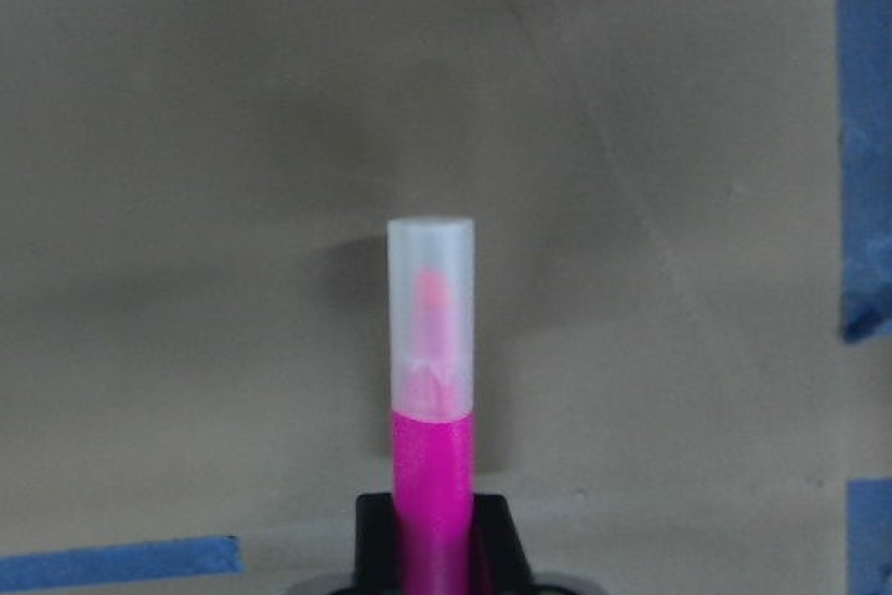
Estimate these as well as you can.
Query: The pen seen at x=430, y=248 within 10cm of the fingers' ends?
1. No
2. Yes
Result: 2.
